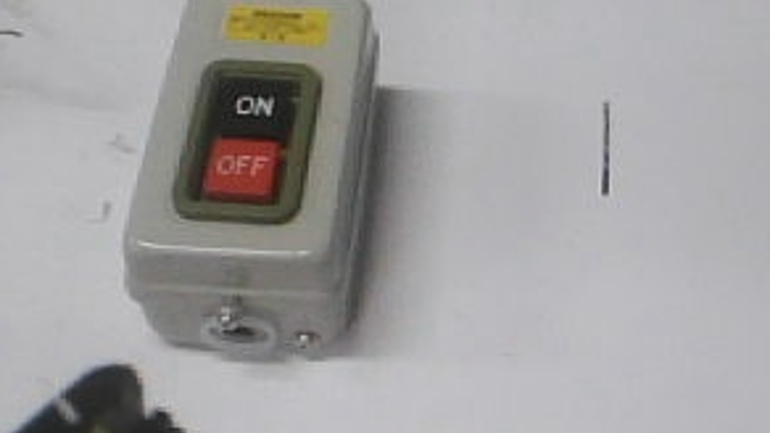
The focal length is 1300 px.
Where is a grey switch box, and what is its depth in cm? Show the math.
Location: (243, 228)
Edges: (142, 160), (365, 182)
Size in the image = sqrt((365 - 142)^2 + (182 - 160)^2) = 224 px
Real size ≈ 6.0 cm
Depth = focal length * real size / size in the image = 1300 * 6.0 / 224 = 34.8 cm
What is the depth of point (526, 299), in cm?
38.2
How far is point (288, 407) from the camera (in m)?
0.357
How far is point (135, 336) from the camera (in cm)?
36.9
